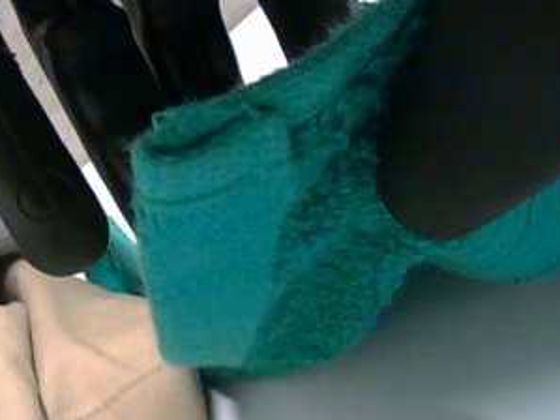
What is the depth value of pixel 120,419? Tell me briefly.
The depth of pixel 120,419 is 236 millimeters.
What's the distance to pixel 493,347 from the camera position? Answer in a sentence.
Relative to the camera, pixel 493,347 sits at a depth of 218 millimeters.
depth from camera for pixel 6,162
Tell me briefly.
The picture puts pixel 6,162 at a depth of 122 millimeters.
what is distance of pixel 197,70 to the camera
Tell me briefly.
The depth at pixel 197,70 is 143 millimeters.
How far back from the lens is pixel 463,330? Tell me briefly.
Measured from the camera, pixel 463,330 is 230 millimeters away.
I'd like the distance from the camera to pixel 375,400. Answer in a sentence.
From where the picture was taken, pixel 375,400 is about 230 millimeters away.
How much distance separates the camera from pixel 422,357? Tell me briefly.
Along the camera's viewing axis, pixel 422,357 is 231 millimeters out.
